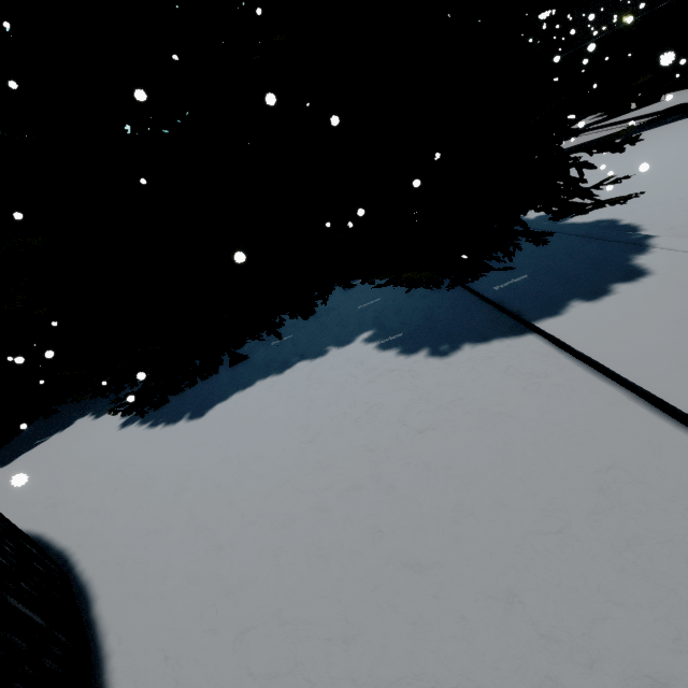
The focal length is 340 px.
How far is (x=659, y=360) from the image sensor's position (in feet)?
11.7

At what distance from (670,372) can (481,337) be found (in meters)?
2.43

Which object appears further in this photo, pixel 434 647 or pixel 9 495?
pixel 9 495

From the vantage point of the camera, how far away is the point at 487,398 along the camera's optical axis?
4270 millimetres

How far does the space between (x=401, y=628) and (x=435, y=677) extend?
36cm

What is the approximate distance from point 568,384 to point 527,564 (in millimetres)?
2191

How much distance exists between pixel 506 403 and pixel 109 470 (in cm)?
721

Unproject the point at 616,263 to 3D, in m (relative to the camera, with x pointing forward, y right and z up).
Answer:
(5.57, 4.42, 1.30)

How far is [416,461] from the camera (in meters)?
3.84

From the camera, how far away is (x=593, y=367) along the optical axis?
3.99 metres

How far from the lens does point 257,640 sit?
2.86m

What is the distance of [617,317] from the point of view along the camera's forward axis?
440 centimetres

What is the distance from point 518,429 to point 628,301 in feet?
8.51

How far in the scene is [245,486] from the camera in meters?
4.64

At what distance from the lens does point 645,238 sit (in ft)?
19.2

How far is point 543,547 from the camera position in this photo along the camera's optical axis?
2631 mm

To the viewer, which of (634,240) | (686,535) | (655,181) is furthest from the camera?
(655,181)

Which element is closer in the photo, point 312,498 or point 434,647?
point 434,647

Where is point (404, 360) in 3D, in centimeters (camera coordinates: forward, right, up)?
(585, 103, -28)

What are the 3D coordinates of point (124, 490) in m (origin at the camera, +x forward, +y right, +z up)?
(5.79, -3.70, -2.47)

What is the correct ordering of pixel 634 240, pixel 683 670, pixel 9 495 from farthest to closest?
pixel 9 495
pixel 634 240
pixel 683 670

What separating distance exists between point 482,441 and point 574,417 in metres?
0.94

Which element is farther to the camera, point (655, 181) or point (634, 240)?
point (655, 181)
